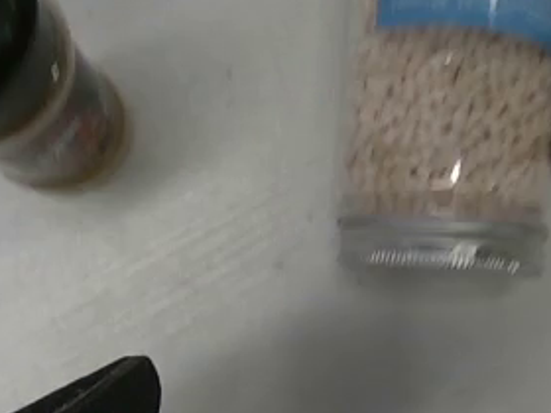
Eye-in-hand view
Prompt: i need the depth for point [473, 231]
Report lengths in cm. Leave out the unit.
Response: 18.8

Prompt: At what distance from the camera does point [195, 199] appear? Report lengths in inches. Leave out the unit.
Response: 9.4

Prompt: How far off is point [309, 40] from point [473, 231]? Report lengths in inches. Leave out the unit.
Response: 3.5

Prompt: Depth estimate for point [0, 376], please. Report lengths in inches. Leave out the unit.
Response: 9.1

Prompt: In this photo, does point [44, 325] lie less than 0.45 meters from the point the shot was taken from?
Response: Yes

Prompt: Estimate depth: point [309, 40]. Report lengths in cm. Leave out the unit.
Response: 24.5

